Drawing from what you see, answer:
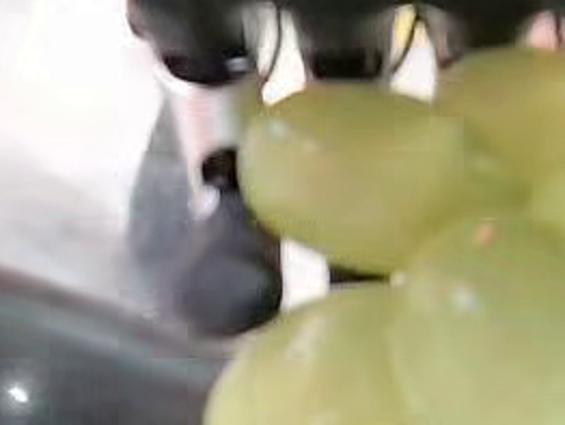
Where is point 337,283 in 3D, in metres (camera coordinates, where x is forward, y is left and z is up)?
(0.106, -0.009, -0.011)

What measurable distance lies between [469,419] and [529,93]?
0.048 meters

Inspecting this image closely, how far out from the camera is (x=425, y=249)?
86 mm

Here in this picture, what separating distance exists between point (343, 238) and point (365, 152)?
13 mm

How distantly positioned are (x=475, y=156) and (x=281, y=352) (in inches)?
1.56

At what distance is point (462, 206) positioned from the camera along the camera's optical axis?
0.093m

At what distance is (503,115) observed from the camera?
0.097 m

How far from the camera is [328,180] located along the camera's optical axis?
0.322 ft

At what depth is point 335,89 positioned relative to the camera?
10.2 centimetres

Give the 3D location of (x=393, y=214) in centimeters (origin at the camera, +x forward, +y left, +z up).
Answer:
(9.5, -1.6, 0.0)

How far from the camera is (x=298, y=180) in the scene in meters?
0.100

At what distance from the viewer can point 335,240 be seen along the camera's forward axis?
100mm

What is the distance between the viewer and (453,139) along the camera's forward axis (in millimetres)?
94

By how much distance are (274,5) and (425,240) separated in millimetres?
35

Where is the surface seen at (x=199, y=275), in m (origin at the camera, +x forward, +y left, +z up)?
(0.120, 0.014, -0.011)

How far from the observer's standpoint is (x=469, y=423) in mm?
78
